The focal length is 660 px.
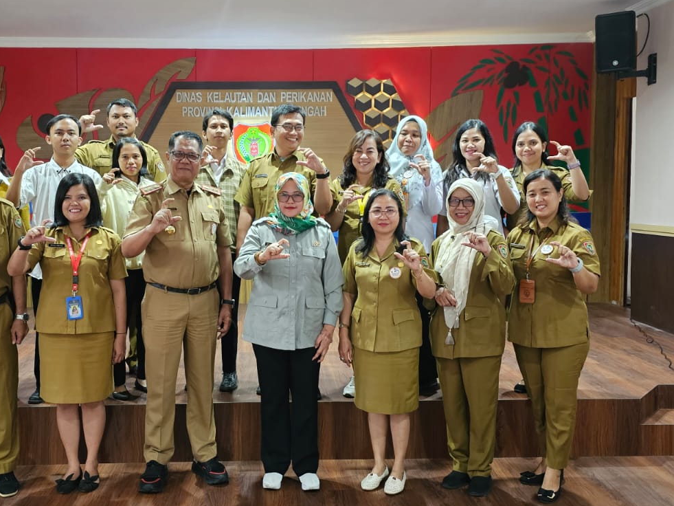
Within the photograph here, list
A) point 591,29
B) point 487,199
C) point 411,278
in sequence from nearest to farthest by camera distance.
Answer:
point 411,278 → point 487,199 → point 591,29

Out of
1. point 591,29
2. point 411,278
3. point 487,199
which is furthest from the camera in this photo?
point 591,29

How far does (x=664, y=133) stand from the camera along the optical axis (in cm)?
563

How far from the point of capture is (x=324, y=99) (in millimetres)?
6828

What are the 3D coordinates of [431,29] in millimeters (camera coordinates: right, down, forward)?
(918, -2184, 6558)

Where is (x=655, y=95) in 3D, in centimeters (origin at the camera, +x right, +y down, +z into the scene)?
(263, -131, 573)

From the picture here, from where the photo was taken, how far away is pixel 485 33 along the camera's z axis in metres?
6.74

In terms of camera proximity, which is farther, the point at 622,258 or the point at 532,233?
the point at 622,258

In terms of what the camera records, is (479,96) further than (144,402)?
Yes

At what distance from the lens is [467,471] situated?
315 cm

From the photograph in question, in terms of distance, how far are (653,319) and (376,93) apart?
3.32 metres

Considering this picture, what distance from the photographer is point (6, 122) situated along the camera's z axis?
6.46 meters

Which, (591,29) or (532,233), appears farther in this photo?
(591,29)

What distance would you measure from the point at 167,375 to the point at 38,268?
101 centimetres

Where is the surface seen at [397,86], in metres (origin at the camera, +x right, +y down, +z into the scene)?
(0.61, -1.71, 6.89)

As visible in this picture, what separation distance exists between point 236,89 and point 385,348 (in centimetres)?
452

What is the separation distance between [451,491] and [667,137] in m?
3.85

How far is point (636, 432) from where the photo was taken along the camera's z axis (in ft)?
12.2

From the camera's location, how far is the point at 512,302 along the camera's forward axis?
3115 millimetres

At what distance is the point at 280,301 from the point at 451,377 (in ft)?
2.86

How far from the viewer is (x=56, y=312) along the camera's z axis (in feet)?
9.22

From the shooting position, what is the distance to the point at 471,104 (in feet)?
22.7

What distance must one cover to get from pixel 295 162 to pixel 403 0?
288 centimetres
